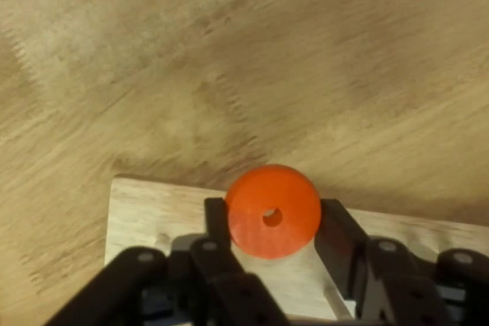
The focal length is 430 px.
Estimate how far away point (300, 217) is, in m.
0.160
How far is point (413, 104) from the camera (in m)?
0.196
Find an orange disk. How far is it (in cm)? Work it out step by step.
Pixel: (273, 203)
Endpoints: (267, 165), (280, 257)
Size in the image = √((280 - 267)² + (257 - 165)²) = 93 px
Actual size ≈ 3.6 cm
Depth = focal length × actual size / size in the image = 430 × 3.6 / 93 = 16.6 cm
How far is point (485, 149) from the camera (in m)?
0.197
